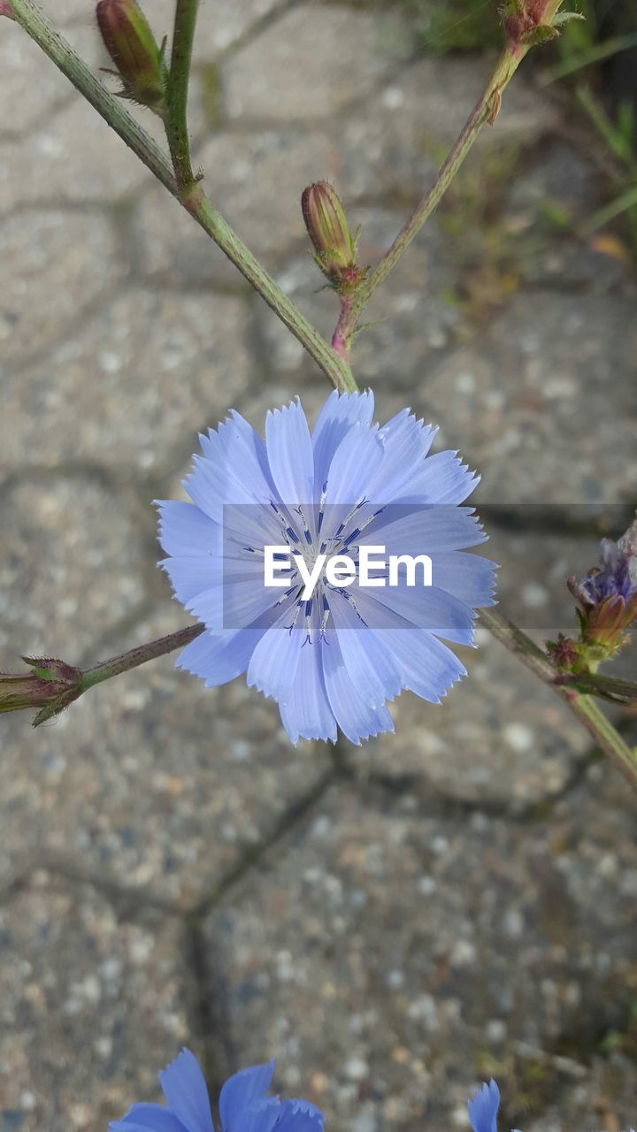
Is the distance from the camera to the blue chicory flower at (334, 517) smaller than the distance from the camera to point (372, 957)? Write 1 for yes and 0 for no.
1
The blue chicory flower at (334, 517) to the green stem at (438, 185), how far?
0.038 m
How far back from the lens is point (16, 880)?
0.252 m
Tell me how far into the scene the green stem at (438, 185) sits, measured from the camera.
0.165 m
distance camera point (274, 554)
0.170 m
